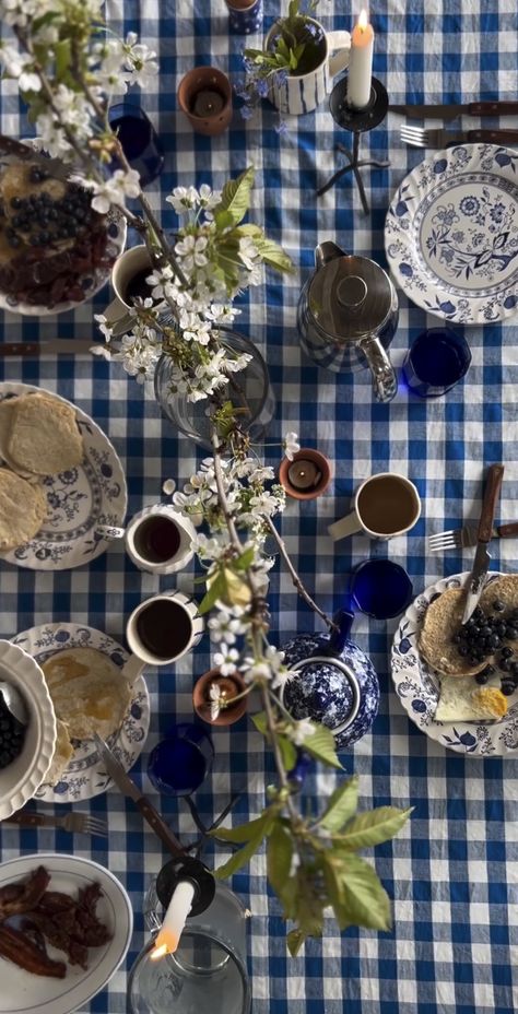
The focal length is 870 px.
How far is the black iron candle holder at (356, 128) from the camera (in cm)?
137.2
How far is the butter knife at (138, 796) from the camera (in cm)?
147.1
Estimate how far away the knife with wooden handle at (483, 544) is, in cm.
145.4
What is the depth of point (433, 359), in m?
1.484
